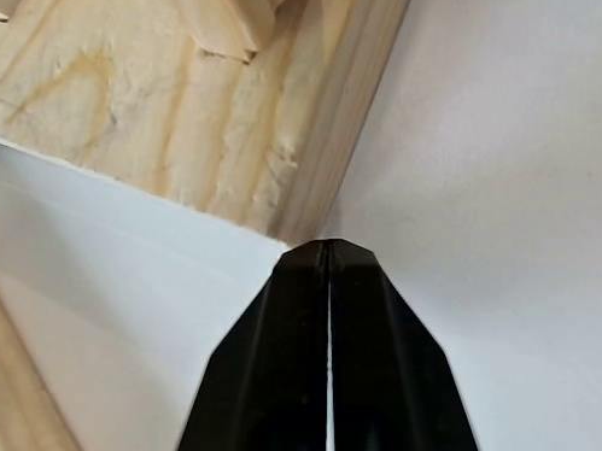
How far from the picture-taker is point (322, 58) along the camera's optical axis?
8.1 centimetres

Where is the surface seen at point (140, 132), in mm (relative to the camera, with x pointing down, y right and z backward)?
(-25, -43, -100)

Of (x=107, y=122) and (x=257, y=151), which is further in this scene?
(x=107, y=122)

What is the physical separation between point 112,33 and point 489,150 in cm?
11.6

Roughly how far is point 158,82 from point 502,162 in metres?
0.095

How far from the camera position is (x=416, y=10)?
0.359 ft

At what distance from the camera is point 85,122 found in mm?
110

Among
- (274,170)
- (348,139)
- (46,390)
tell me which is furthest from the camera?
(46,390)

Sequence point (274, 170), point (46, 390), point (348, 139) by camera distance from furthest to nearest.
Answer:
point (46, 390) > point (348, 139) > point (274, 170)

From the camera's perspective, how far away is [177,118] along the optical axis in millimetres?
96

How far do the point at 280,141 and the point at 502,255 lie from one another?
0.206ft

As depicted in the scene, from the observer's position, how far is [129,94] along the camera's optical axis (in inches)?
4.14

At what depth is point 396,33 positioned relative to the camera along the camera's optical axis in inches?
4.24

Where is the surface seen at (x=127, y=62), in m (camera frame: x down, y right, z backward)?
(-0.047, -0.050, -0.109)

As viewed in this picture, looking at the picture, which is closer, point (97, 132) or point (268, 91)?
point (268, 91)

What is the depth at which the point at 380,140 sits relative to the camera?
10.6cm

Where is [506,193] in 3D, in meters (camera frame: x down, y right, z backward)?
(-0.008, 0.054, -0.092)

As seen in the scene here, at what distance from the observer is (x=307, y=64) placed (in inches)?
3.25

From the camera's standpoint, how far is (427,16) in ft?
0.353

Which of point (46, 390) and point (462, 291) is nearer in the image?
point (462, 291)

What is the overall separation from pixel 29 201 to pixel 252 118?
0.496 feet

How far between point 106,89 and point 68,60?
0.083ft

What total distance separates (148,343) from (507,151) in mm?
132
